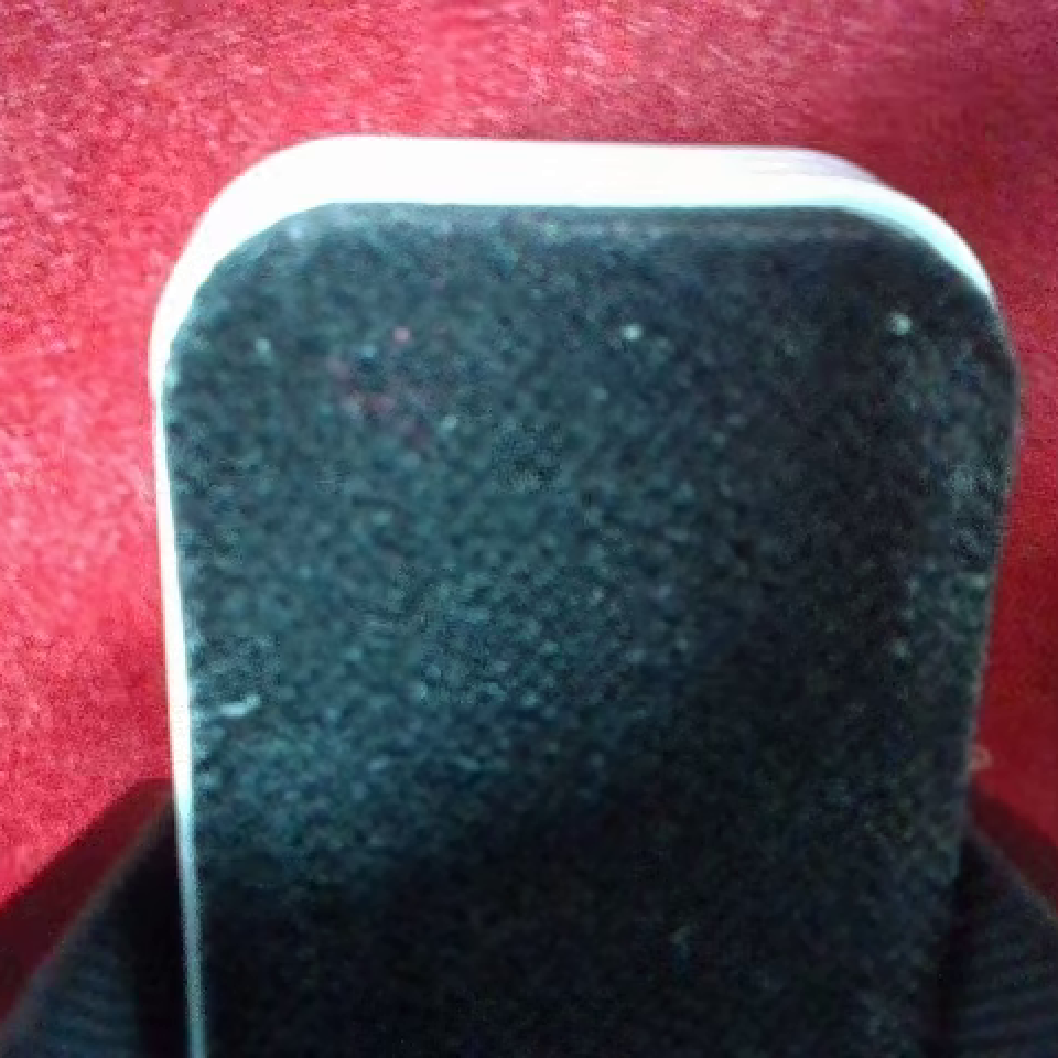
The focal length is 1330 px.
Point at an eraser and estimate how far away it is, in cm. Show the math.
Location: (578, 594)
Edges: (164, 597), (990, 597)
Size in the image = 990 - 164 = 826 px
Real size ≈ 5.3 cm
Depth = focal length × real size / size in the image = 1330 × 5.3 / 826 = 8.5 cm
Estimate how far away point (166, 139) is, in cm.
15.3
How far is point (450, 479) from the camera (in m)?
0.081
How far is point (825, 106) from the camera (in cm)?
16.1
